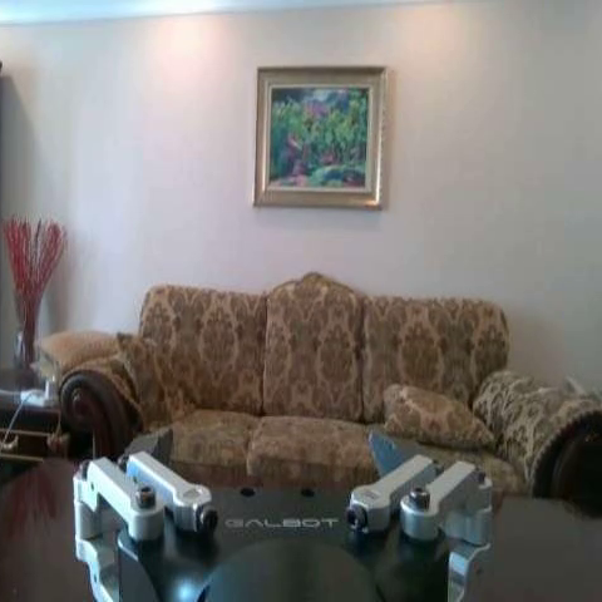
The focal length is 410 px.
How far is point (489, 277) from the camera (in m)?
2.470
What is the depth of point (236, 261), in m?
2.698
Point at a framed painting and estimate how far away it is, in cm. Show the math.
Location: (320, 113)
Opposite edges: (257, 134), (383, 137)
Size in pixels = √((383 - 257)² + (137 - 134)²) = 126 px
Actual size ≈ 79.1 cm
Distance = focal length × actual size / size in pixels = 410 × 79.1 / 126 = 257.4 cm
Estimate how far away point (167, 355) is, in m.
2.377
